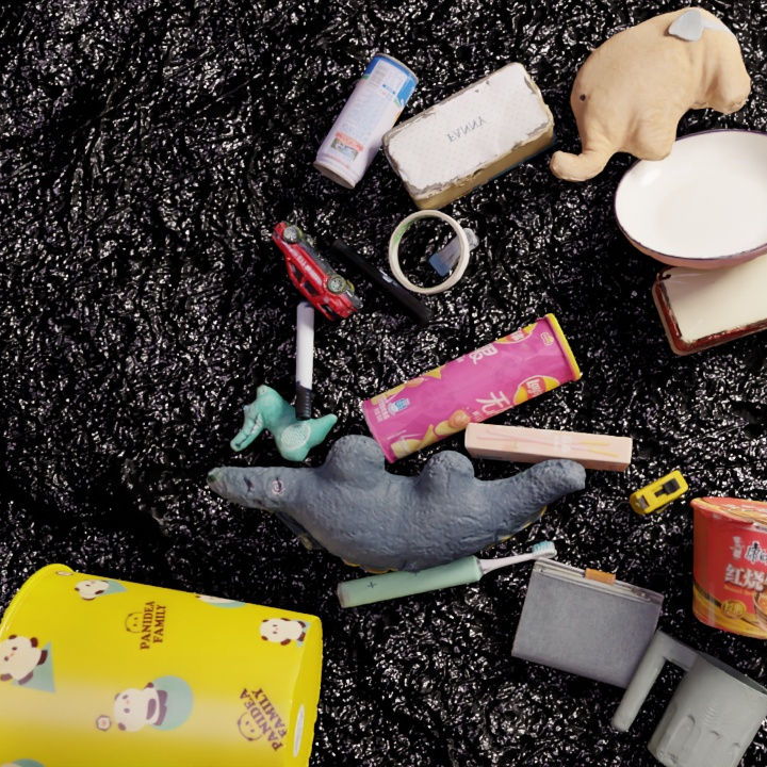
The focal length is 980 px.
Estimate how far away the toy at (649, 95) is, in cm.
99.1
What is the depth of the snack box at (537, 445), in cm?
95.6
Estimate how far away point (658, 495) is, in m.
0.94
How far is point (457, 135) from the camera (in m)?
0.98
